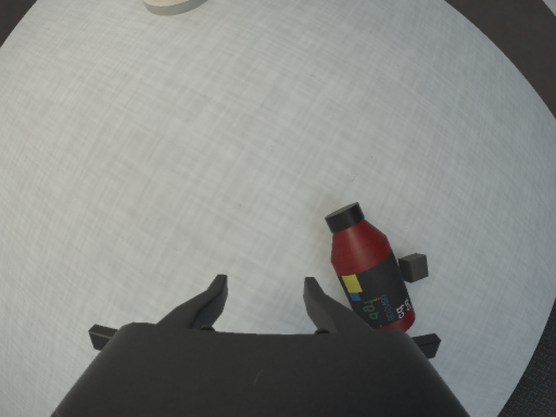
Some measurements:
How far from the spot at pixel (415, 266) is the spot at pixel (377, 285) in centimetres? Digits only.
6.2
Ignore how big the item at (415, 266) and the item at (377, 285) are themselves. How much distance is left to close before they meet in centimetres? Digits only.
1.2
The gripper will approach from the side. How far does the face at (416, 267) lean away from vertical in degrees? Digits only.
88
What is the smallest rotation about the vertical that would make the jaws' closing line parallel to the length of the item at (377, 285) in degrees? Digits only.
62
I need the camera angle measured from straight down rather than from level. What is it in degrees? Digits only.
7
